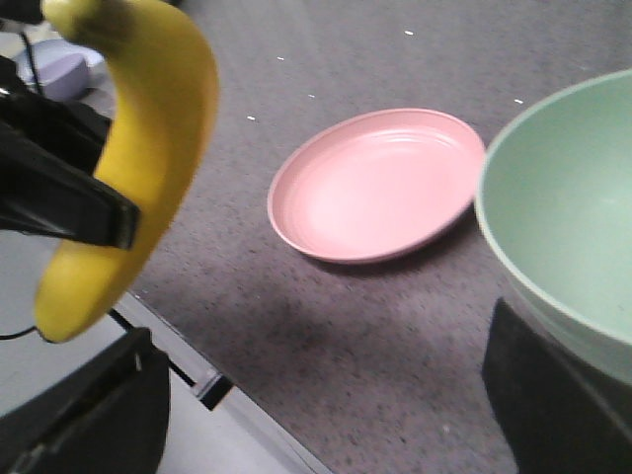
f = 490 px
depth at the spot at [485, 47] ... 57.6 cm
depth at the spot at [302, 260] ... 42.2 cm
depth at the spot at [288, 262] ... 42.5 cm
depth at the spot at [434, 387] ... 30.3 cm
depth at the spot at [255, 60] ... 78.6 cm
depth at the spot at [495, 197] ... 28.4 cm
